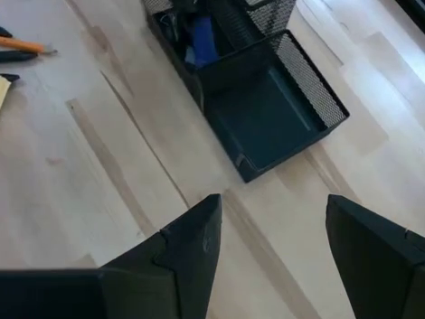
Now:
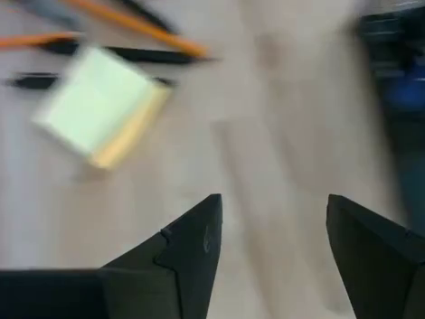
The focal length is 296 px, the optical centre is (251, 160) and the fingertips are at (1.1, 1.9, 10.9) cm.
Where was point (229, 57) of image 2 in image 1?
[61, 49]
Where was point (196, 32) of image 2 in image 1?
[24, 32]
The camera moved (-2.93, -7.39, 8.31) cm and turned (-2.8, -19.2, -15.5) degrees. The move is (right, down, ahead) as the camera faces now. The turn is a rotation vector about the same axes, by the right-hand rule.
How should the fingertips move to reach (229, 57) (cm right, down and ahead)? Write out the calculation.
In image 1: (61, 49)
Lens distortion: small
With the camera's turn undone = (61, 49) rotated by (2.8, 19.2, 15.5) degrees = (209, 17)
Disparity in y = 17 - 57 = -40 px
Pixels from centre = 17 - 160 = -143 px
Depth = (focal length * move down - pixels from centre * move ahead) / disparity = (296 * (-7.39) - (-143) * 8.31) / (-40) = (-2187.44 - (-1188.33)) / (-40) = -999.11 / (-40) = 25.0 cm
Right of the camera = (x - centre x) * depth / focal length = (229 - 251) * 25.0 / 296 = -1.9 cm
Down from the camera = (y - centre y) * depth / focal length = (57 - 160) * 25.0 / 296 = -8.7 cm
From the fingertips = (right, down, depth) - fingertips = (-1.9, -8.7, 25.0) - (1.1, 1.9, 10.9) = (-3.0, -10.6, 14.1) cm
If I closed now, would that point be between the fingertips? no
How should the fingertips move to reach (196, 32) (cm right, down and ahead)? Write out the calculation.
In image 1: (24, 32)
Lens distortion: small
With the camera's turn undone = (24, 32) rotated by (2.8, 19.2, 15.5) degrees = (185, -2)
Disparity in y = -2 - 32 = -34 px
Pixels from centre = -2 - 160 = -162 px
Depth = (focal length * move down - pixels from centre * move ahead) / disparity = (296 * (-7.39) - (-162) * 8.31) / (-34) = (-2187.44 - (-1346.22)) / (-34) = -841.22 / (-34) = 24.7 cm
Right of the camera = (x - centre x) * depth / focal length = (196 - 251) * 24.7 / 296 = -4.6 cm
Down from the camera = (y - centre y) * depth / focal length = (32 - 160) * 24.7 / 296 = -10.7 cm
From the fingertips = (right, down, depth) - fingertips = (-4.6, -10.7, 24.7) - (1.1, 1.9, 10.9) = (-5.7, -12.6, 13.8) cm
If I closed now, would that point be between the fingertips? no
